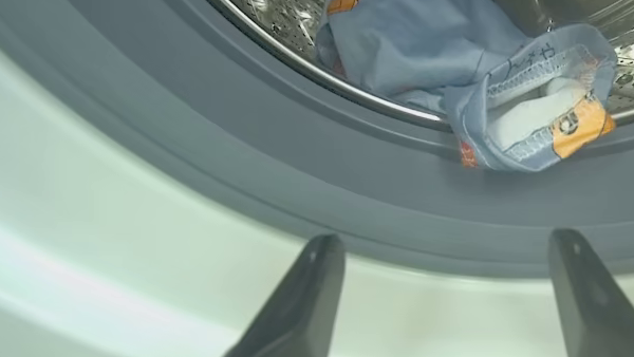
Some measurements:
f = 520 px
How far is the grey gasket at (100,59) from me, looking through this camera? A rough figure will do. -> 151 mm
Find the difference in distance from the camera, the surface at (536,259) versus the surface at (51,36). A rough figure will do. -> 23 mm
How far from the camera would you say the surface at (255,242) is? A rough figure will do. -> 187 mm
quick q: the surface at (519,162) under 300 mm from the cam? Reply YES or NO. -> YES
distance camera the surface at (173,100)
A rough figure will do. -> 159 mm
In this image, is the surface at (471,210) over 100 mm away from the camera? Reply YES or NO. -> YES
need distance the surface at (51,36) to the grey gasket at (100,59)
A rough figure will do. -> 12 mm
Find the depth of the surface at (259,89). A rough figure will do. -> 186 mm
